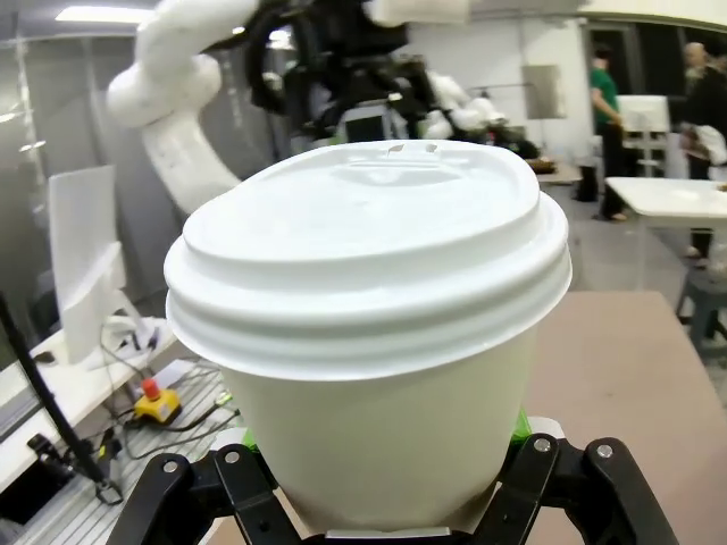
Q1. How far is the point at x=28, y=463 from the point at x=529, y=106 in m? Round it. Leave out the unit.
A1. 6.5

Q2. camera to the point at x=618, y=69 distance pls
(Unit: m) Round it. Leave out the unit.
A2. 4.6

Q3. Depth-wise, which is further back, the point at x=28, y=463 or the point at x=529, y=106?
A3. point at x=529, y=106

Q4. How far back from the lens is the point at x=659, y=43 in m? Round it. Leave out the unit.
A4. 4.1

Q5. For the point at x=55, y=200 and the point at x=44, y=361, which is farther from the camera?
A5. point at x=44, y=361

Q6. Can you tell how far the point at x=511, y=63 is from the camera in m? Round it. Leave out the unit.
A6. 5.3

